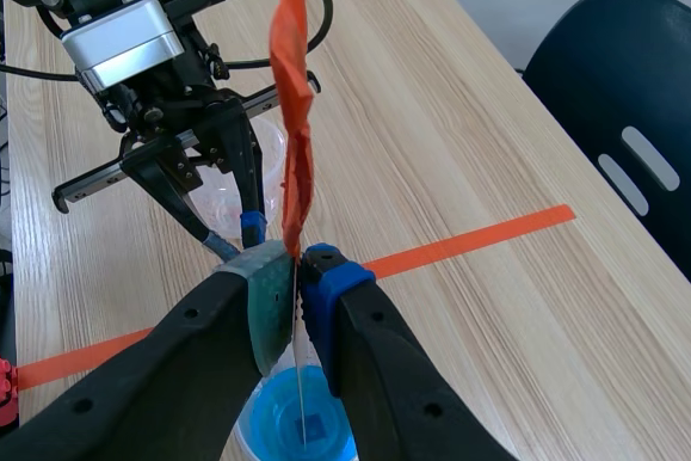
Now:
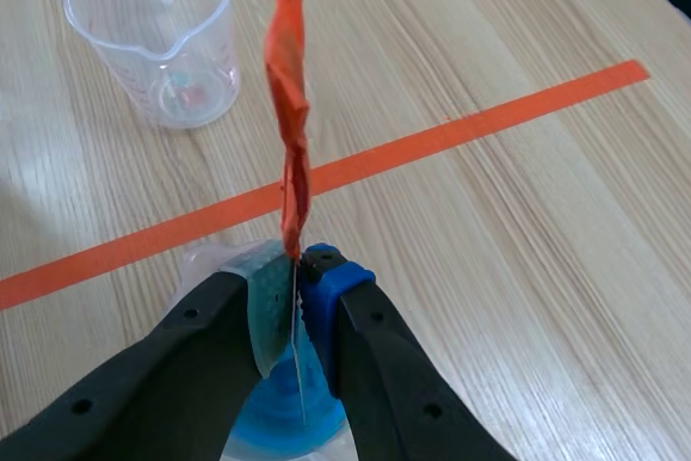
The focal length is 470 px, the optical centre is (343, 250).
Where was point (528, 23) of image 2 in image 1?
[489, 172]
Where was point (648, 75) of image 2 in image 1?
[575, 216]
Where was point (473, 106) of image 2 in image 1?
[447, 233]
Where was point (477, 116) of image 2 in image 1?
[450, 240]
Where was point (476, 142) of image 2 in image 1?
[449, 260]
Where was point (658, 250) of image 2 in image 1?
[578, 347]
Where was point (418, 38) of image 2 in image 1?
[408, 179]
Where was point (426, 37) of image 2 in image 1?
[415, 179]
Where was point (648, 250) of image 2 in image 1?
[571, 347]
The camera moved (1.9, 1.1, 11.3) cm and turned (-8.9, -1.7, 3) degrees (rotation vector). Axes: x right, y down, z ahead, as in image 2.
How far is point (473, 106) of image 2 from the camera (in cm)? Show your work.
Match in image 1: (447, 233)
Lens distortion: small
Corrected for the turn = (447, 233) rotated by (8.9, 1.7, -3) degrees = (461, 153)
Disparity in y = 153 - 106 = 47 px
Pixels from centre = 153 - 250 = -97 px
Depth = (focal length × move down - pixels from centre × move ahead) / disparity = (470 × 1.1 - (-97) × 11.3) / 47 = (517 - (-1096.1)) / 47 = 1613.1 / 47 = 34.3 cm
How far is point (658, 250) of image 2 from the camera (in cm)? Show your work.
Match in image 1: (578, 347)
Lens distortion: small
Corrected for the turn = (578, 347) rotated by (8.9, 1.7, -3) degrees = (594, 261)
Disparity in x = 594 - 658 = -64 px
Pixels from centre = 594 - 343 = 251 px
Depth = (focal length × move right - pixels from centre × move ahead) / disparity = (470 × 1.9 - 251 × 11.3) / (-64) = (893 - 2836.3) / (-64) = -1943.3 / (-64) = 30.4 cm
